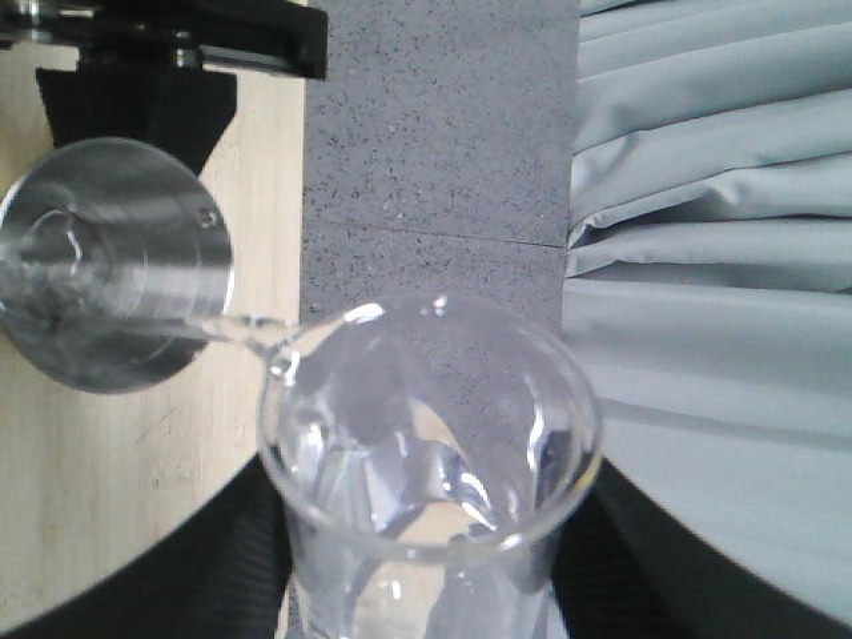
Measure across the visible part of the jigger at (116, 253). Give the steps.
True size ≈ 4.5 cm
Endpoints: (116, 139), (116, 392)
Size in pixels = 392 - 139 = 253 px
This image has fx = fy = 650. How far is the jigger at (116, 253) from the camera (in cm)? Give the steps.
Distance = focal length · true size / size in pixels = 650 · 4.5 / 253 = 11.6 cm
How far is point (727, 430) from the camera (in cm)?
53.9
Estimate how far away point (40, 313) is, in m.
0.11
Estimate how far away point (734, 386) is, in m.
0.53
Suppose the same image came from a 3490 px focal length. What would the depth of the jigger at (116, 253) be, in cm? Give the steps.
Distance = focal length · true size / size in pixels = 3490 · 4.5 / 253 = 62.1 cm
